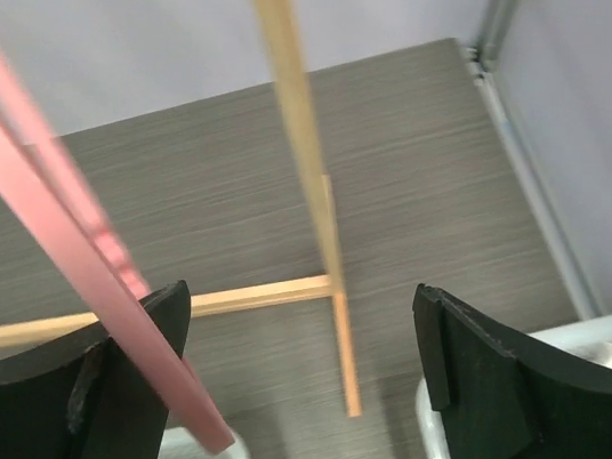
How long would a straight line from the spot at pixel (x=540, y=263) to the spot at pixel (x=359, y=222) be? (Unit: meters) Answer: Approx. 0.205 meters
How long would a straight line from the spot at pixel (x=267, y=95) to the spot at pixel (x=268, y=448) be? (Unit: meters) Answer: Approx. 0.443 meters
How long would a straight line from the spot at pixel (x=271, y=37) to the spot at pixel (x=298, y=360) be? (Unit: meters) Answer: Approx. 0.378 meters
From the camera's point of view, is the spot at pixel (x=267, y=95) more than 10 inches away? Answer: Yes
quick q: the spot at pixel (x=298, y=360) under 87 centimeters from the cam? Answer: Yes
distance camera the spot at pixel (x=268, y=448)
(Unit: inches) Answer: Approx. 17.5 inches
